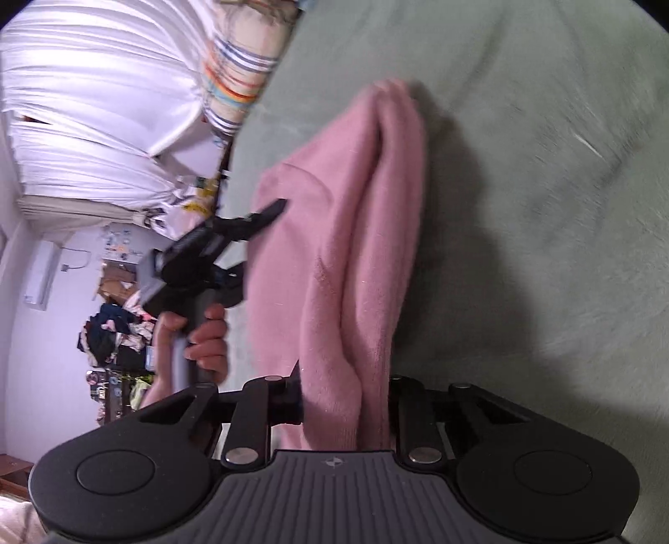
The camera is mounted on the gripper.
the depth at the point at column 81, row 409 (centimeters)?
213.8 centimeters.
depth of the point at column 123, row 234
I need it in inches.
97.2 inches.
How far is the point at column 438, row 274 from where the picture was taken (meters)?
0.162 meters.
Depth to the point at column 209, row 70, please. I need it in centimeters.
105.7 centimeters.
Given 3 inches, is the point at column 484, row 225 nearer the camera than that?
No.
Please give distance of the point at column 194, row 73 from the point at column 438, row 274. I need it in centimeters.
187.6 centimeters.
